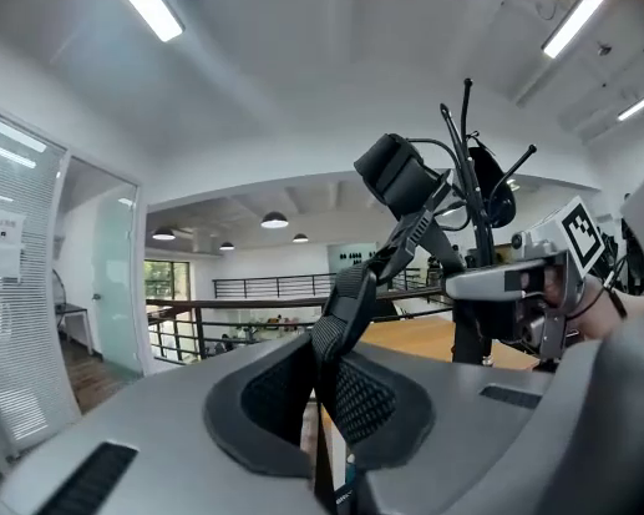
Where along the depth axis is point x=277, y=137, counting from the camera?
Approx. 1.64 metres.
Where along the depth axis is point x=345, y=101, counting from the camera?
Approx. 1.64 metres.
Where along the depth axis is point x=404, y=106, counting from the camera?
Approx. 1.61 metres.
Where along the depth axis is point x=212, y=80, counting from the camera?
Approx. 1.40 metres.
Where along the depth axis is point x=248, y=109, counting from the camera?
Approx. 1.66 metres.
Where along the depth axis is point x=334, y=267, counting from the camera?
Approx. 6.82 metres.
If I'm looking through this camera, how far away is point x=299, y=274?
Approx. 6.08 metres.
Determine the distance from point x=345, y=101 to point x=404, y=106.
Approx. 0.65 metres.
